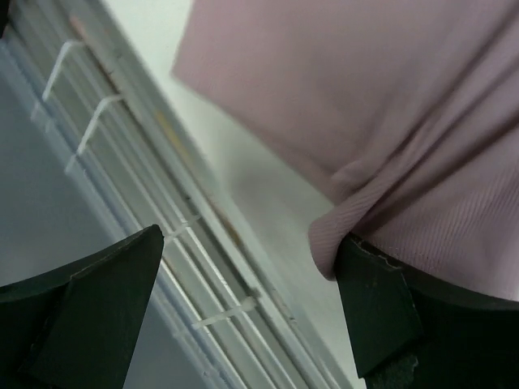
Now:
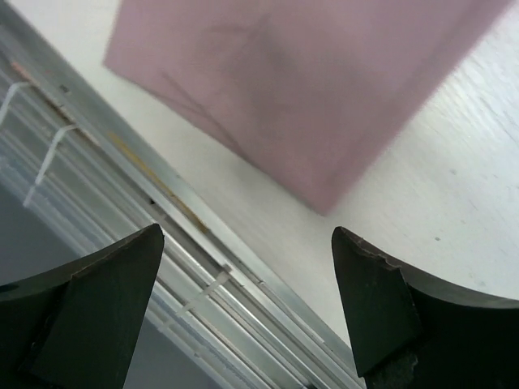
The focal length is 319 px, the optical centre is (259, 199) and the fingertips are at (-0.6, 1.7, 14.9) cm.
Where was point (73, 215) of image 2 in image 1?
[107, 193]
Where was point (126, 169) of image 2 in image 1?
[165, 155]
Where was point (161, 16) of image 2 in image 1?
out of view
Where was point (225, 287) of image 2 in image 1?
[248, 315]
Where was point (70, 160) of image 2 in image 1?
[112, 133]
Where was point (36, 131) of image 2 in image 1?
[83, 97]
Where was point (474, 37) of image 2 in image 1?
out of view
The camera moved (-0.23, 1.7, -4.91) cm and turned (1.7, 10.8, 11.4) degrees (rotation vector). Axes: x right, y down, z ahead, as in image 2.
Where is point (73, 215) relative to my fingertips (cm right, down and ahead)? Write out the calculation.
Match in image 1: (107, 193)
Lens distortion: small
Without the rotation = (107, 193) rotated by (-1.7, -10.8, -11.4) degrees = (28, 243)
Disparity in x = 28 - 73 = -45 px
Pixels from centre = 28 - 259 = -231 px
Depth = (focal length · move right - pixels from centre · move ahead) / disparity = (319 · (-0.23) - (-231) · (-4.91)) / (-45) = (-73.37 - 1134.21) / (-45) = -1207.58 / (-45) = 26.8 cm
Right of the camera ≈ -15.9 cm
Down from the camera ≈ 1.3 cm
Offset = (right, down, depth) - fingertips = (-15.9, 1.3, 26.8) - (-0.6, 1.7, 14.9) = (-15.3, -0.4, 11.9) cm
Would the fingertips close on that exact spot? no
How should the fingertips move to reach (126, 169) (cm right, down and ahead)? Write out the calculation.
Match in image 1: (165, 155)
Lens distortion: small
Without the rotation = (165, 155) rotated by (-1.7, -10.8, -11.4) degrees = (89, 189)
Disparity in x = 89 - 126 = -37 px
Pixels from centre = 89 - 259 = -170 px
Depth = (focal length · move right - pixels from centre · move ahead) / disparity = (319 · (-0.23) - (-170) · (-4.91)) / (-37) = (-73.37 - 834.7) / (-37) = -908.07 / (-37) = 24.5 cm
Right of the camera = (x - centre x) · depth / focal length = (126 - 259) · 24.5 / 319 = -10.2 cm
Down from the camera = (y - centre y) · depth / focal length = (169 - 199) · 24.5 / 319 = -2.3 cm
Offset = (right, down, depth) - fingertips = (-10.2, -2.3, 24.5) - (-0.6, 1.7, 14.9) = (-9.6, -4.0, 9.6) cm
Would the fingertips close on that exact spot? no
